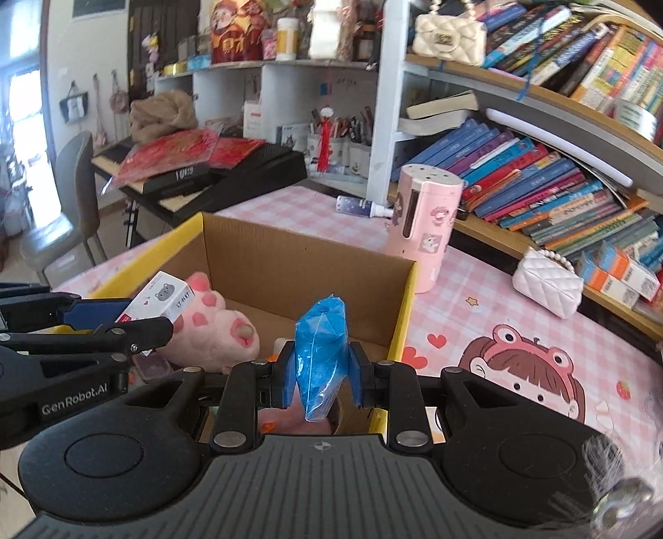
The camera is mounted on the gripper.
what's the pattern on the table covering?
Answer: It's a pink and white check with cartoon pictures such as hearts and a girl's face.
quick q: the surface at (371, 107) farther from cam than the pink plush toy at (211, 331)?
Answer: yes
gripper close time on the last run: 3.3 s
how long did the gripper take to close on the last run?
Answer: It took 3.3 s to close.
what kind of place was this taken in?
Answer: A cluttered room with bookshelves
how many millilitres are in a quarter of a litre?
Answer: There are 250 millilitres in a quarter of a litre.
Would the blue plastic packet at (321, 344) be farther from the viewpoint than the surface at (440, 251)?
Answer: no
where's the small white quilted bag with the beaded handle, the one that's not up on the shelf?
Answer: It's on the table, next to the lower bookshelf.
